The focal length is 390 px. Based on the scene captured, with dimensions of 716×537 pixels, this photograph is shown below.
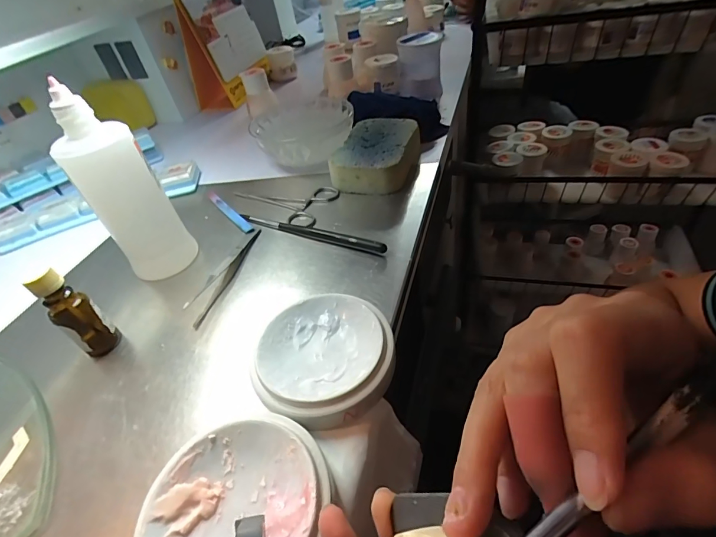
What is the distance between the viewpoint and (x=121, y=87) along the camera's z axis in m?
0.62

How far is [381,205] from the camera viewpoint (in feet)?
1.30

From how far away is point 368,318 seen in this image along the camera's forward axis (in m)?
0.26

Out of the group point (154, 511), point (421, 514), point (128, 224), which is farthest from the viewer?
point (128, 224)

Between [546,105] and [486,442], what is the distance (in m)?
1.14

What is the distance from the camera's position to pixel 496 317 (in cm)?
99.4

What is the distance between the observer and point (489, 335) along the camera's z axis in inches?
39.98

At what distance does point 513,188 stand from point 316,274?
53.6 centimetres

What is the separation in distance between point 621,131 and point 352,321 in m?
0.78

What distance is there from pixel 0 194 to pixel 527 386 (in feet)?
1.99

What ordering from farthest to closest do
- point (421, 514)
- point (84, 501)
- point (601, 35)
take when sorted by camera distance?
point (601, 35), point (84, 501), point (421, 514)

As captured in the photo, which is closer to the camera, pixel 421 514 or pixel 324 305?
pixel 421 514

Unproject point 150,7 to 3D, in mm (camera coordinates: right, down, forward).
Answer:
(-308, -388, 576)

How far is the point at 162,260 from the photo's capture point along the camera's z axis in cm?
34.7

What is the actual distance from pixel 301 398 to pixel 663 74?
1.20 meters

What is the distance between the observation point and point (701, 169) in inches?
28.34

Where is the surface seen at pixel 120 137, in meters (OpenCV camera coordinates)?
(-0.178, -0.098, 0.290)

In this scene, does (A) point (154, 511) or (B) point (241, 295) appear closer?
(A) point (154, 511)

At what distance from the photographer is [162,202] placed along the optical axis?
0.33 m

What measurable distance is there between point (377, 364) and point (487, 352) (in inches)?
35.70

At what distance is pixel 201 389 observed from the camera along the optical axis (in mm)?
255

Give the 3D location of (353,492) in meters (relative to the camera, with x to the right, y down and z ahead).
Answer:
(-0.002, 0.114, 0.197)

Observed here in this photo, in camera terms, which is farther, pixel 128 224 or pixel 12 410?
pixel 128 224
